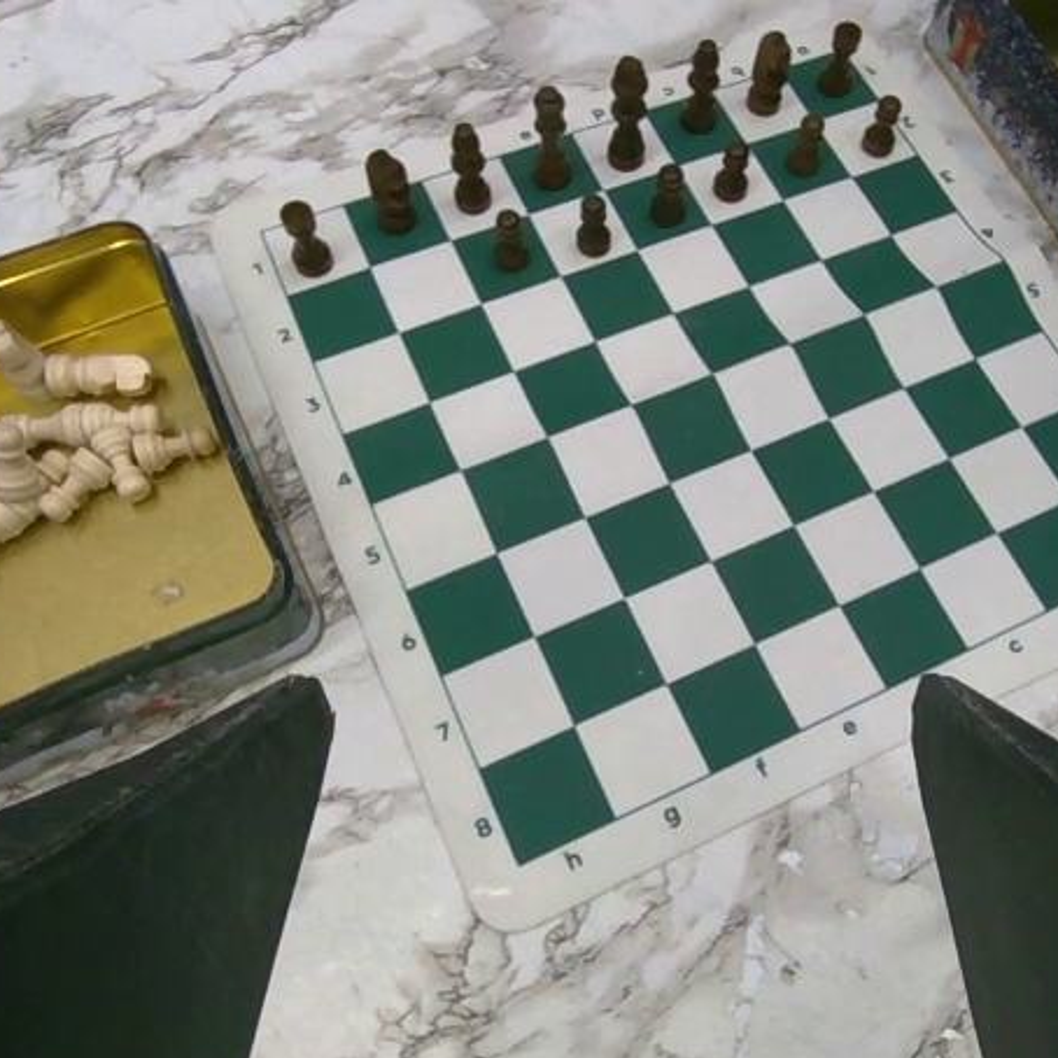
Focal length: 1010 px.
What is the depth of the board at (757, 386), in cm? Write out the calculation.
True span ≈ 33.2 cm
Endpoints: (347, 581), (1036, 254)
Span in pixels = sqrt((1036 - 347)^2 + (581 - 254)^2) = 763 px
Distance = focal length * true span / span in pixels = 1010 * 33.2 / 763 = 43.9 cm
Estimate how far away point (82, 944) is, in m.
0.085
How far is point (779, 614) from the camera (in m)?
0.388
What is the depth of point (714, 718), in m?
0.371
